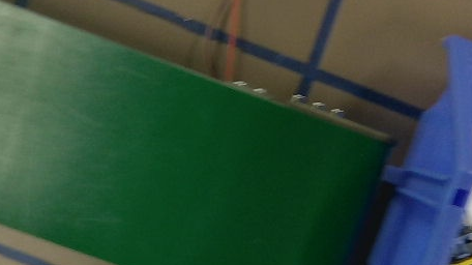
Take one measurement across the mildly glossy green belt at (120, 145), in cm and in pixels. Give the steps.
True size ≈ 14.5 cm
Edges: (83, 252), (151, 57)
Size in pixels = sqrt((151 - 83)^2 + (252 - 57)^2) = 207 px
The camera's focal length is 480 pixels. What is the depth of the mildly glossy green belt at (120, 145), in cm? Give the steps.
Distance from the camera = focal length * true size / size in pixels = 480 * 14.5 / 207 = 33.6 cm
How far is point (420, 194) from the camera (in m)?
0.310
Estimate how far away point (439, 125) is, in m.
0.334
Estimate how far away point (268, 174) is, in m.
0.336
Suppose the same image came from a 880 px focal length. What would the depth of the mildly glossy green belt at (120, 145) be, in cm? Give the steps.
Distance from the camera = focal length * true size / size in pixels = 880 * 14.5 / 207 = 61.6 cm
